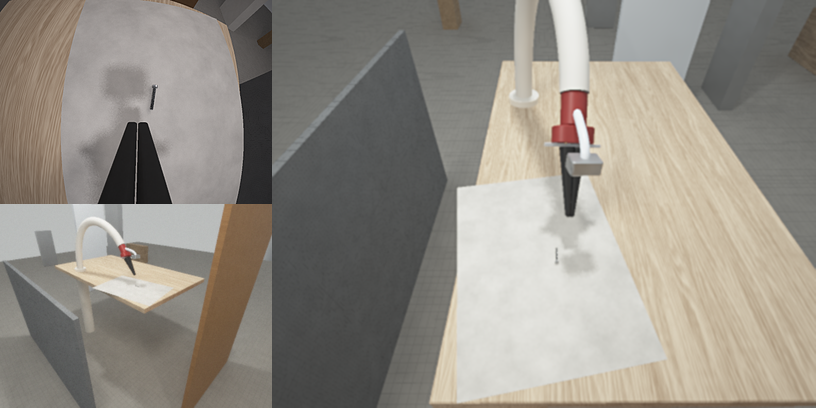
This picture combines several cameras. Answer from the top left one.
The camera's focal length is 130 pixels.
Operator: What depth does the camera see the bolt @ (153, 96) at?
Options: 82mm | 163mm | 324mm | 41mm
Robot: 163mm
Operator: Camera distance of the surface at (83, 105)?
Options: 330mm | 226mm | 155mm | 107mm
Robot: 155mm
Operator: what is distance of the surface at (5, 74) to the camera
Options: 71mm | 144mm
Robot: 144mm
